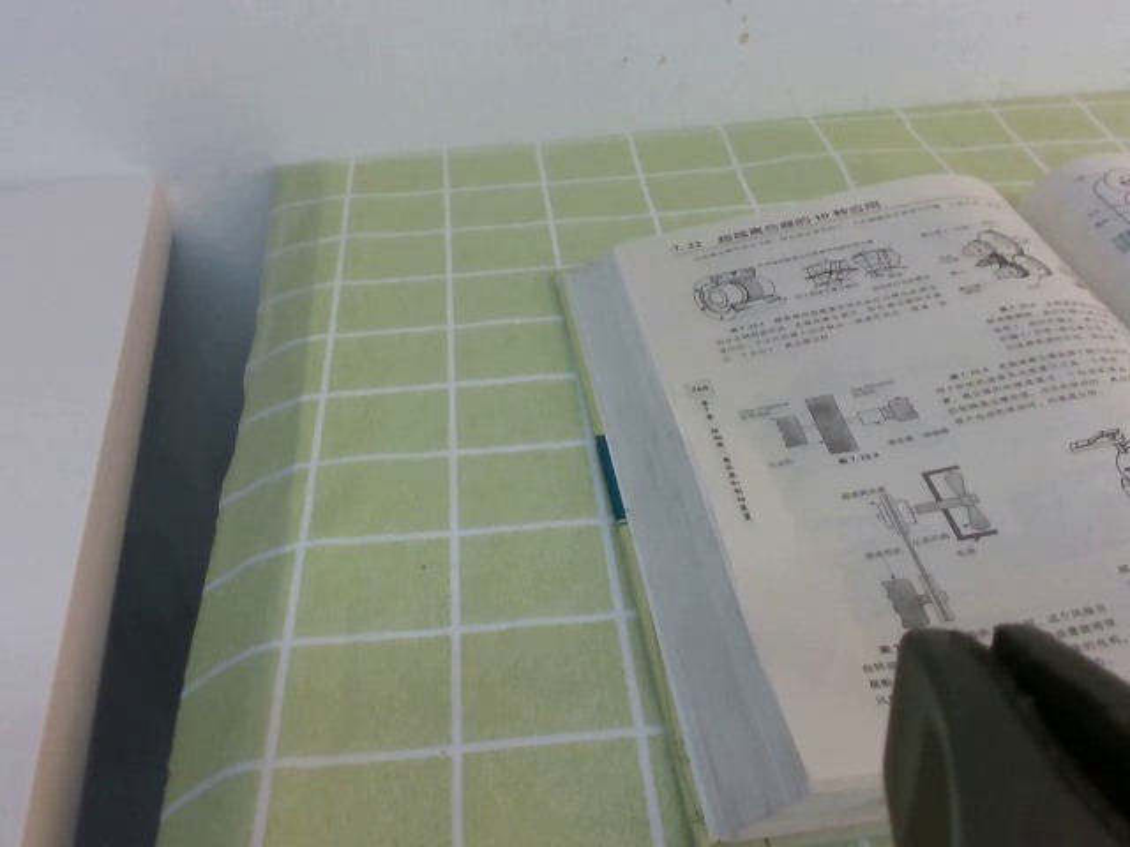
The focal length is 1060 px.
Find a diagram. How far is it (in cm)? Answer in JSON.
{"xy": [728, 295], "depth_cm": 42.3}
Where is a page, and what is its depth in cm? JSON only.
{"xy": [1077, 207], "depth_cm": 44.5}
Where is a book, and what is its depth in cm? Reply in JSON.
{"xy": [857, 396], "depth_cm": 36.3}
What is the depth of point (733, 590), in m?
0.303
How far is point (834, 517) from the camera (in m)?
0.319
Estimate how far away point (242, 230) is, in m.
0.608
